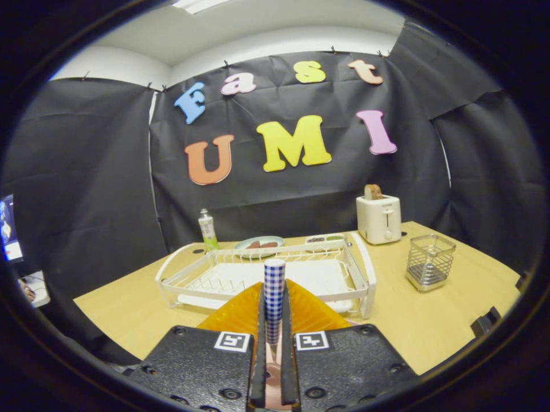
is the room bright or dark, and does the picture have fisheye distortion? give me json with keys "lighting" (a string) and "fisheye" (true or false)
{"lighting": "bright", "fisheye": true}

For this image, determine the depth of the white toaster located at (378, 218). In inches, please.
20.2

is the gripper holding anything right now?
yes, it's holding something upright with a blue and white checkered handle.

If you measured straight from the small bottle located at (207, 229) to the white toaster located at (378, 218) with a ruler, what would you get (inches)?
24.2

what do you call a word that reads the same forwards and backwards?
a palindrome

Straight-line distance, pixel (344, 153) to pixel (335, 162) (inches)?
2.8

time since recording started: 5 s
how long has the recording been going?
5 seconds

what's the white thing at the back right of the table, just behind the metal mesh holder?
a toaster with bread in it

